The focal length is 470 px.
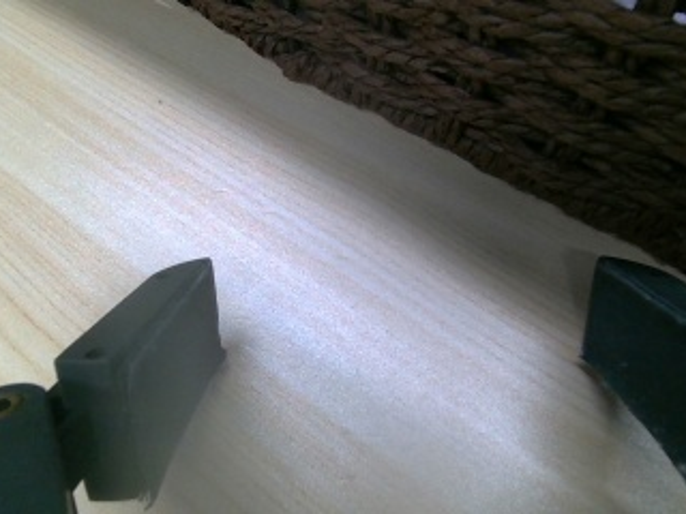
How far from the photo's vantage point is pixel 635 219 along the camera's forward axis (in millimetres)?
102

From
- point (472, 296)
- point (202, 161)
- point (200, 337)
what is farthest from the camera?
point (202, 161)

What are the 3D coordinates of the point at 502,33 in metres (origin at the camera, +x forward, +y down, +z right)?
(0.090, -0.044, 0.032)

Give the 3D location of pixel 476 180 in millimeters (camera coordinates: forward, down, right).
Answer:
(121, -20, 35)

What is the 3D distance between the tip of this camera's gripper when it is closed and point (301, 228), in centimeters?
2.8

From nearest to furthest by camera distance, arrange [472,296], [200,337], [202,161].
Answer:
[200,337] < [472,296] < [202,161]

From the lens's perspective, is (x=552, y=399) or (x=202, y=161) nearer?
(x=552, y=399)

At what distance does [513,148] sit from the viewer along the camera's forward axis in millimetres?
108

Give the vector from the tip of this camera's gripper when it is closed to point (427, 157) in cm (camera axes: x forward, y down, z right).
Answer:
(1.3, -3.3, 1.0)

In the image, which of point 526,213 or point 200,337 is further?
point 526,213

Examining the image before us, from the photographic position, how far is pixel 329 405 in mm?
95

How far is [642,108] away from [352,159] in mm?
68

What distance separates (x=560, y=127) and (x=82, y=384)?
9.7 cm

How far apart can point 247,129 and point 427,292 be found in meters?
0.069

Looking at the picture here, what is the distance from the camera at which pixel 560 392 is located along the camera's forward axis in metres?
0.095

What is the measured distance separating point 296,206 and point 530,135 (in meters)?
0.058

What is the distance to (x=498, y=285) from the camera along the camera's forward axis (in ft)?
0.350

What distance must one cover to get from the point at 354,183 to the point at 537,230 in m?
0.047

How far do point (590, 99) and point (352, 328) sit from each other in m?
0.067

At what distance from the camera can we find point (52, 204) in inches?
4.83

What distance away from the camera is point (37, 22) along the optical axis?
0.519 ft

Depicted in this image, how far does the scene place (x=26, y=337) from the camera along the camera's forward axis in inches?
4.11

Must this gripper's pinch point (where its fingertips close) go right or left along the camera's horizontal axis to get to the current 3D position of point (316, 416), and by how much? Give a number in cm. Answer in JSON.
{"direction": "left", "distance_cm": 1.9}

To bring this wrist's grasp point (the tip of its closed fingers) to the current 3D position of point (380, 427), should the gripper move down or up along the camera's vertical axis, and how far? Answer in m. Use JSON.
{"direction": "down", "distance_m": 0.028}

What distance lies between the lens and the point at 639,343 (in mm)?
73

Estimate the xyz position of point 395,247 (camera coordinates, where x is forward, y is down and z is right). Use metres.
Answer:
(0.113, -0.002, 0.013)

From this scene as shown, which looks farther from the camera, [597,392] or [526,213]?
[526,213]
